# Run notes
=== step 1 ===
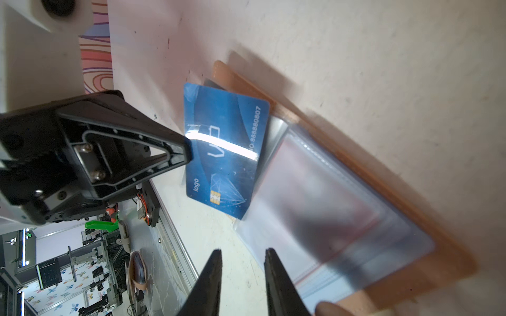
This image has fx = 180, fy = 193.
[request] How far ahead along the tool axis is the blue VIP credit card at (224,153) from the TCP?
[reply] Roughly 45 mm.
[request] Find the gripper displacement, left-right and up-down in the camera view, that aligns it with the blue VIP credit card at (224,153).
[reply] 11 mm to the left; 37 mm up.
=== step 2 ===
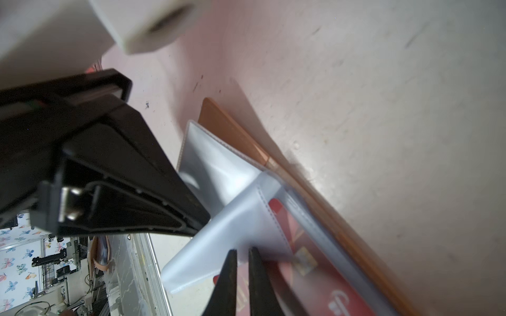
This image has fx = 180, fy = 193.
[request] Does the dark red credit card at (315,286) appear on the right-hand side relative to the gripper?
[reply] Yes.
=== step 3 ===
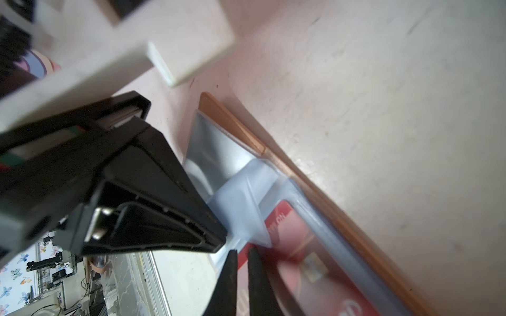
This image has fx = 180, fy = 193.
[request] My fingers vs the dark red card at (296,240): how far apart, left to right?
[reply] 25 mm to the right.
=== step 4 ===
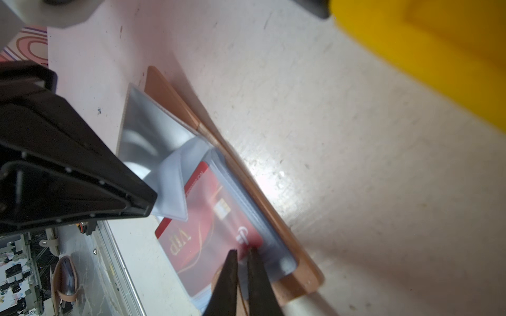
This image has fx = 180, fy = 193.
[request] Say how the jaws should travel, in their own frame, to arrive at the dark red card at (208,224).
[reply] 20 mm to the left; 5 mm up; 18 mm forward.
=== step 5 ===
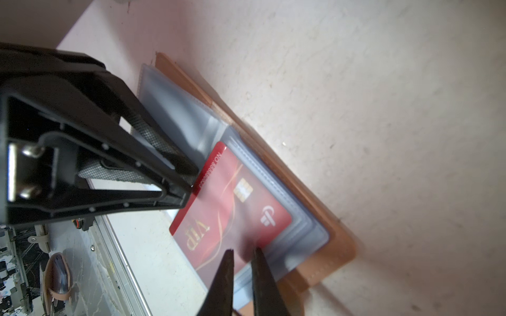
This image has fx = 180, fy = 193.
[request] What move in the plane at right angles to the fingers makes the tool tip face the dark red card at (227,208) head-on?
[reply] 8 mm to the left; 17 mm up.
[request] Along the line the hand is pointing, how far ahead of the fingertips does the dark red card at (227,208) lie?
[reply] Roughly 18 mm.
